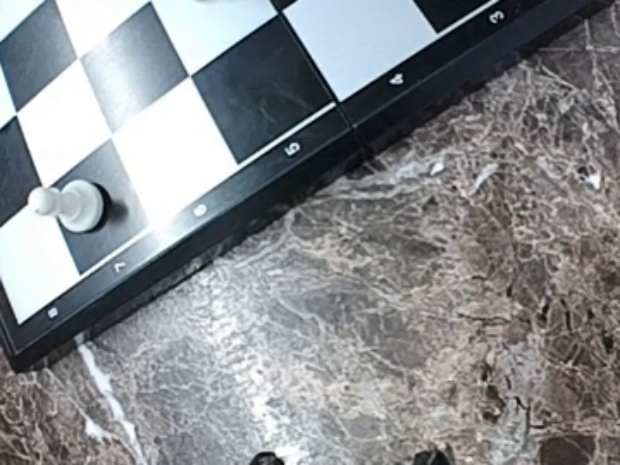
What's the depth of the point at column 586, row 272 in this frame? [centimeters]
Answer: That's 14.9 cm.
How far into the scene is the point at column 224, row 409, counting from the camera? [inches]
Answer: The point at column 224, row 409 sits about 7.0 in away.
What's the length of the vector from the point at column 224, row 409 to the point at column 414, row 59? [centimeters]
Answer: I'd say 11.8 cm.
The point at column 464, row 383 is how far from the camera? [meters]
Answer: It's roughly 0.158 m from the lens.
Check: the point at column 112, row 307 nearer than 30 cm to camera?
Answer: Yep.
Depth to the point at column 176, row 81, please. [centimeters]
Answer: The camera is 16.7 cm from the point at column 176, row 81.
